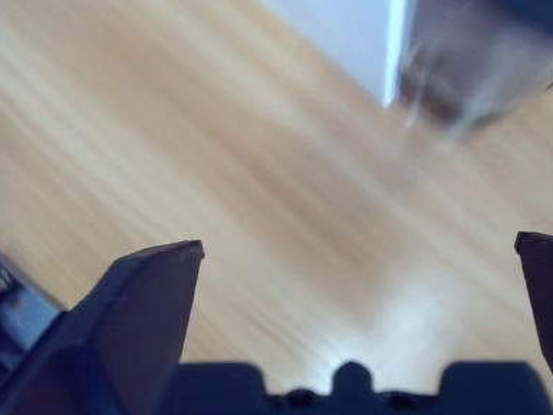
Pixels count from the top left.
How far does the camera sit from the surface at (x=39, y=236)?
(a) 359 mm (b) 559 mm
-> (a)
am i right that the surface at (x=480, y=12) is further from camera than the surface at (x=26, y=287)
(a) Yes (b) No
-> (b)
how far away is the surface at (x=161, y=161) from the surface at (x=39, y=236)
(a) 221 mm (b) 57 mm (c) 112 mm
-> (c)
